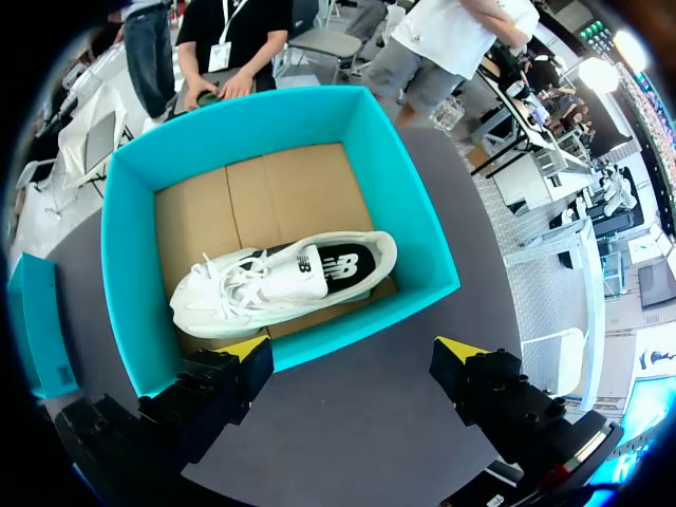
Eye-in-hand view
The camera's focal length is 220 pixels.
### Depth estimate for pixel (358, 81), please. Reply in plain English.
Roughly 149.5cm from the viewpoint.

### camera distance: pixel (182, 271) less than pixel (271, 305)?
No.

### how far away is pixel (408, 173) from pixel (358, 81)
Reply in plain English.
About 192.4cm apart.

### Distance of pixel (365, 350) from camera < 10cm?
No.

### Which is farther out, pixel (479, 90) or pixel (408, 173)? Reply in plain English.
Pixel (479, 90).

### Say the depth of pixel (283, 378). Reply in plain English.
Maybe 28.0cm.

